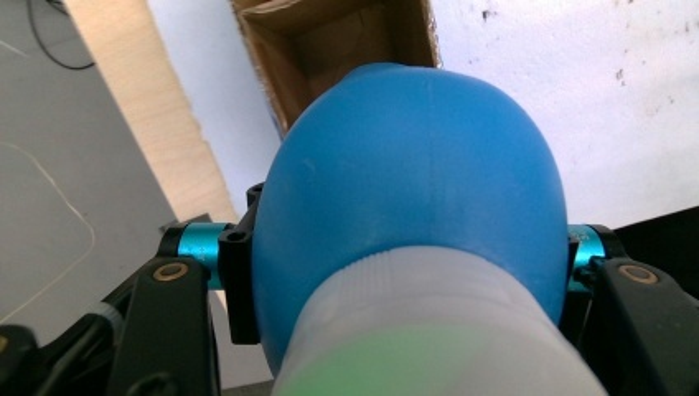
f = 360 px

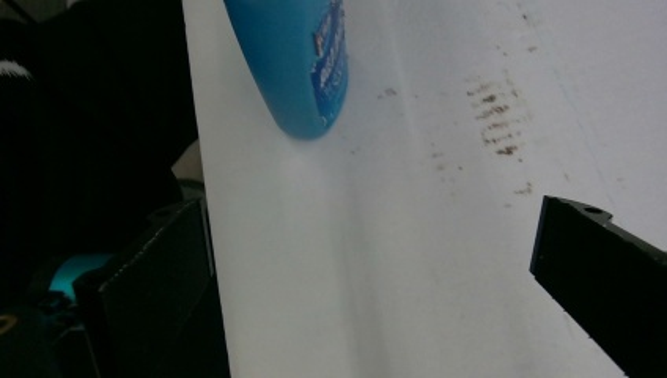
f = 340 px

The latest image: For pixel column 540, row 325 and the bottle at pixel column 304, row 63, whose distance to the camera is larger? Pixel column 540, row 325.
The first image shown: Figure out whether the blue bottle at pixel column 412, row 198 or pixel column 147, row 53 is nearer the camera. The blue bottle at pixel column 412, row 198.
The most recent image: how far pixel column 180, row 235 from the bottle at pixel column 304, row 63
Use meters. Roughly 0.138m.
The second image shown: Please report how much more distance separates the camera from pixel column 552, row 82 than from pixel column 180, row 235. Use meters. Roughly 0.195m.
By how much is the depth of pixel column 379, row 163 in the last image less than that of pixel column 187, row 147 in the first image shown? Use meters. 0.116m.
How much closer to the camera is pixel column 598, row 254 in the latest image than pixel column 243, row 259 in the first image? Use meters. 0.021m.
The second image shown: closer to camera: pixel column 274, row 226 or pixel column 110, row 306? Pixel column 110, row 306.
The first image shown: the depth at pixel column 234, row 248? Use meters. Roughly 0.096m.
